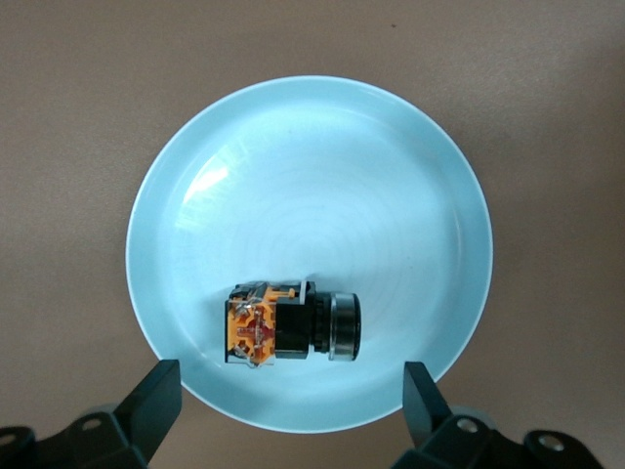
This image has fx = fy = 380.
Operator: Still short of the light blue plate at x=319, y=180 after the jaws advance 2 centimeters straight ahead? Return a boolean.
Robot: true
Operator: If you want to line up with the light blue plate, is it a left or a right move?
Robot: right
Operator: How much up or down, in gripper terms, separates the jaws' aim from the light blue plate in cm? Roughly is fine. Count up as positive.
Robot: 9
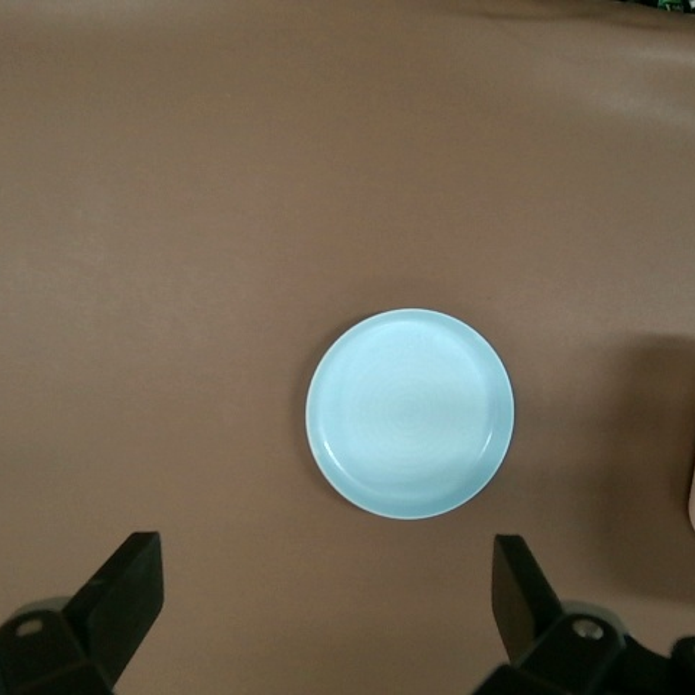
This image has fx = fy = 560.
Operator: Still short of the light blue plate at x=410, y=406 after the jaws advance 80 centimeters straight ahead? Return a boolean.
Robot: false
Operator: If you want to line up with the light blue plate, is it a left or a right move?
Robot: right
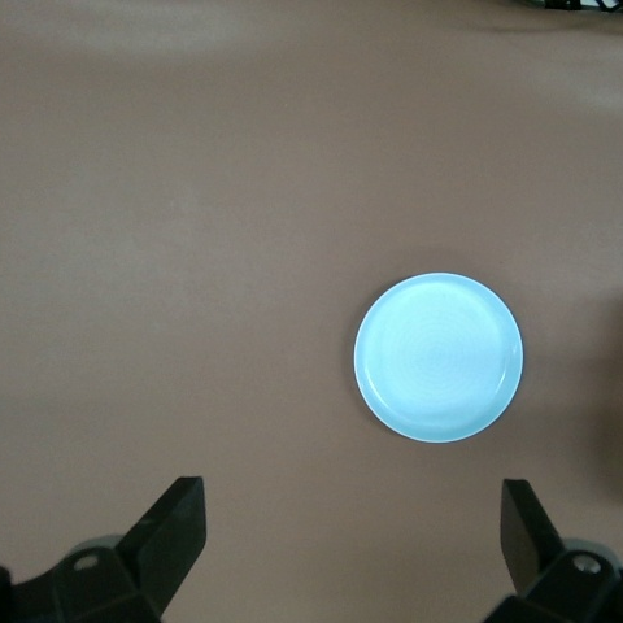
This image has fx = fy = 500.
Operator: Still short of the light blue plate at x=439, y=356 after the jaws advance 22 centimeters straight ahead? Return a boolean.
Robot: true
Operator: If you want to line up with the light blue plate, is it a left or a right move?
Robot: right
